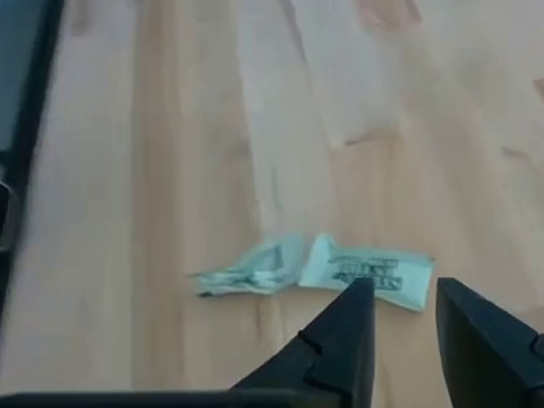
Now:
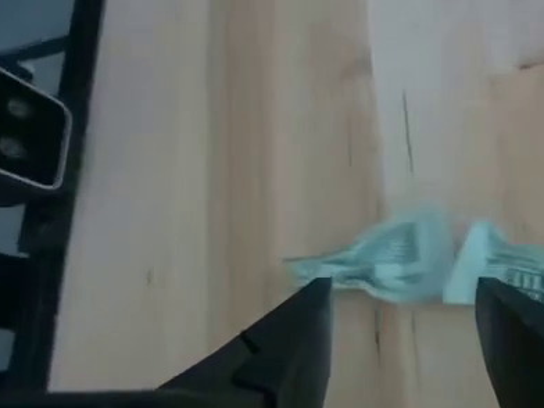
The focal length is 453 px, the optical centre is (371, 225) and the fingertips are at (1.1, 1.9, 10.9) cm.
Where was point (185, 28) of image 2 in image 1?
[111, 135]
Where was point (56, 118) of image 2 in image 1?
[3, 196]
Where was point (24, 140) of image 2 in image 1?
out of view
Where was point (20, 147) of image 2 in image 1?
out of view
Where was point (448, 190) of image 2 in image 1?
[303, 221]
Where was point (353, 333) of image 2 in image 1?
[241, 319]
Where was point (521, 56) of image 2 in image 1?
[347, 136]
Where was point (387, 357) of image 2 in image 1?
[264, 332]
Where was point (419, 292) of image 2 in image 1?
[284, 285]
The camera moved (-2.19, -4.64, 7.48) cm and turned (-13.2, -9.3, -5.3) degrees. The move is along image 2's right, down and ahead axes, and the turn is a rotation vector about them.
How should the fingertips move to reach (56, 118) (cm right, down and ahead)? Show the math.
Same point in image 1: (3, 196)
Lens distortion: small
Corrected for the turn = (3, 196) rotated by (13.2, 9.3, 5.3) degrees = (106, 68)
Disparity in x = 106 − 56 = 50 px
Pixels from centre = 106 − 371 = -265 px
Depth = (focal length × move right − pixels from centre × move ahead) ÷ disparity = (453 × (-2.19) − (-265) × 7.48) ÷ 50 = (-992.07 − (-1982.2)) ÷ 50 = 990.13 ÷ 50 = 19.8 cm
Right of the camera ≈ -14.0 cm
Down from the camera ≈ -4.7 cm
From the fingertips = (right, down, depth) − fingertips = (-14.0, -4.7, 19.8) − (1.1, 1.9, 10.9) = (-15.1, -6.6, 8.9) cm
If I closed now, would that point be between the fingertips? no
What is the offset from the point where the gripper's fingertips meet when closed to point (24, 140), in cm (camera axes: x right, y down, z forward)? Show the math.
Same point in image 1: out of view, so can't triangulate
Depth by eye ≈ 17.9 cm
Right of the camera ≈ -13.9 cm
Down from the camera ≈ -3.4 cm
From the fingertips = (right, down, depth) − fingertips = (-13.9, -3.4, 17.9) − (1.1, 1.9, 10.9) = (-15.0, -5.3, 7.0) cm
If I closed now, would that point be between the fingertips? no
